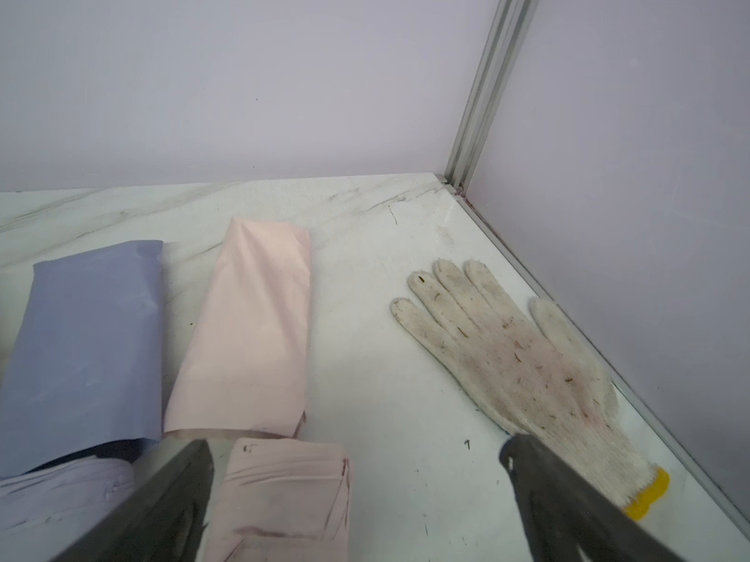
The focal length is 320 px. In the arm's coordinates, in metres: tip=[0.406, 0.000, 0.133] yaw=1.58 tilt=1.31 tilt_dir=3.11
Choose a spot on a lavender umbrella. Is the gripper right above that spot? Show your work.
Lavender umbrella: pixel (36, 500)
Spot straight below the gripper: (334, 545)
Error right in the picture ≈ -0.127 m
Error up in the picture ≈ 0.001 m
Picture right, in the arm's axes = (cos(yaw), sin(yaw)) = (cos(1.58), sin(1.58)) = (-0.009, 1.000)
Picture up, in the arm's axes = (-sin(yaw), cos(yaw)) = (-1.000, -0.009)
Move = error right × picture right + error up × picture up = -0.127 × (-0.009, 1.000) + 0.001 × (-1.000, -0.009) = (0.000, -0.127) m
New position = tip + move = (0.406, 0.000) + (0.000, -0.127) = (0.406, -0.127) m
Distance to move = √(0.000² + (-0.127)²) = 0.127 m
Lined up (within 0.02 m)? 0.127 ≥ 0.02, so no
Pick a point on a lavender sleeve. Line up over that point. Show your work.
Lavender sleeve: pixel (81, 339)
Spot straight below the gripper: (334, 545)
Error right in the picture ≈ -0.166 m
Error up in the picture ≈ 0.085 m
Picture right, in the arm's axes = (cos(yaw), sin(yaw)) = (cos(1.58), sin(1.58)) = (-0.009, 1.000)
Picture up, in the arm's axes = (-sin(yaw), cos(yaw)) = (-1.000, -0.009)
Move = error right × picture right + error up × picture up = -0.166 × (-0.009, 1.000) + 0.085 × (-1.000, -0.009) = (-0.084, -0.167) m
New position = tip + move = (0.406, 0.000) + (-0.084, -0.167) = (0.322, -0.167) m
Distance to move = √((-0.084)² + (-0.167)²) = 0.187 m
Lined up before moving (within 0.02 m)? 0.187 ≥ 0.02, so no
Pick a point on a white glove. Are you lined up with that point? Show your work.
White glove: pixel (524, 370)
Spot straight below the gripper: (334, 545)
Error right in the picture ≈ 0.150 m
Error up in the picture ≈ 0.112 m
Picture right, in the arm's axes = (cos(yaw), sin(yaw)) = (cos(1.58), sin(1.58)) = (-0.009, 1.000)
Picture up, in the arm's axes = (-sin(yaw), cos(yaw)) = (-1.000, -0.009)
Move = error right × picture right + error up × picture up = 0.150 × (-0.009, 1.000) + 0.112 × (-1.000, -0.009) = (-0.113, 0.149) m
New position = tip + move = (0.406, 0.000) + (-0.113, 0.149) = (0.293, 0.149) m
Distance to move = √((-0.113)² + 0.149²) = 0.187 m
Lined up (within 0.02 m)? 0.187 ≥ 0.02, so no
